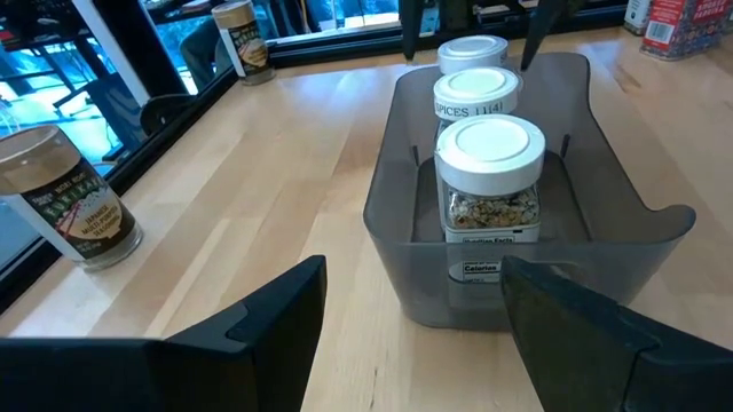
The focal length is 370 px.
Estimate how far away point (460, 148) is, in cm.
15.7
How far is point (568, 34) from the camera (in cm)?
50.3
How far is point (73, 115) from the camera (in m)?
3.226
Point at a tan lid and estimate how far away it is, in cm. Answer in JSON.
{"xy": [39, 153], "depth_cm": 25.5}
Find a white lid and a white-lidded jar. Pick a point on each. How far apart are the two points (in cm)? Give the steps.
White lid: at (489, 148), depth: about 15.4 cm
White-lidded jar: at (470, 52), depth: about 23.2 cm
Gap across the image: about 7.5 cm
Depth gap = 23.2 - 15.4 = 7.8 cm
Distance = sqrt(gap across the image^2 + depth gap^2) = sqrt(7.5^2 + 7.8^2) = 10.8 cm
